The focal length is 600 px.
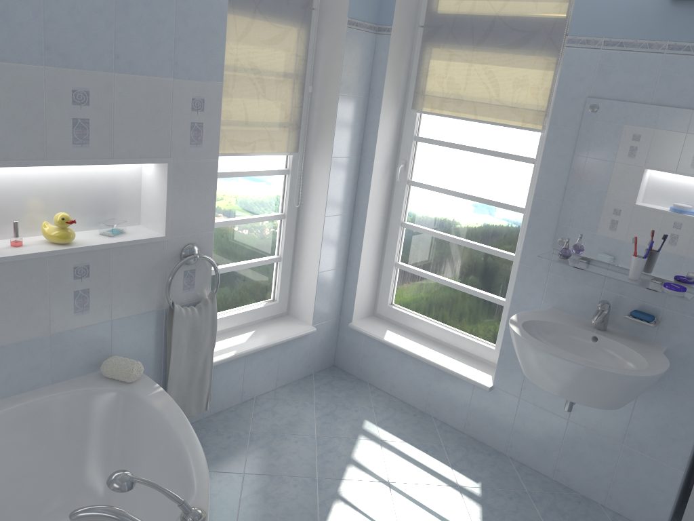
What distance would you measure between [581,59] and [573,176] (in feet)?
1.64

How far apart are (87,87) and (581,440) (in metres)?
2.61

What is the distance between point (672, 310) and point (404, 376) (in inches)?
58.6

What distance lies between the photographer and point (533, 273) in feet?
9.45

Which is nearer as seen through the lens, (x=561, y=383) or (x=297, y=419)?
(x=561, y=383)

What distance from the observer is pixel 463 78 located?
3.16 metres

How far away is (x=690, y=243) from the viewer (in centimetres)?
242

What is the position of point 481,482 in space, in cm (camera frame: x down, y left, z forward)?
(106, -64, 287)

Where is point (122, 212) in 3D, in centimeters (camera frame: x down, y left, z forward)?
(-21, 98, 263)

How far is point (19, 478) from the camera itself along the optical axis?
7.27 feet

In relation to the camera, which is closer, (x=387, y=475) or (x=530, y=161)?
(x=387, y=475)

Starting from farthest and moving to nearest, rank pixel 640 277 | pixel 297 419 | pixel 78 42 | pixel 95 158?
pixel 297 419, pixel 640 277, pixel 95 158, pixel 78 42

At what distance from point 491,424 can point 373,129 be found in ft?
5.63

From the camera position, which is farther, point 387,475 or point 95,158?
point 387,475

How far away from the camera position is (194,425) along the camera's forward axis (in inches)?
119

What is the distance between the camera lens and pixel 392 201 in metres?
3.63

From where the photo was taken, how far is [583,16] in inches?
101

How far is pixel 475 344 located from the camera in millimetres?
3367

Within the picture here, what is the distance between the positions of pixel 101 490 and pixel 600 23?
2786 mm

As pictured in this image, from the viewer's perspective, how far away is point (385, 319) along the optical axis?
3.79 meters

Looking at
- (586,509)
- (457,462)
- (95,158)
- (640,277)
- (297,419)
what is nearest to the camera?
(95,158)

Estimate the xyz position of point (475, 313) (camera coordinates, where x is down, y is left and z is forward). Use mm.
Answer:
(293, -717, 3357)

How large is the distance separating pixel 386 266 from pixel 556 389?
1505 mm
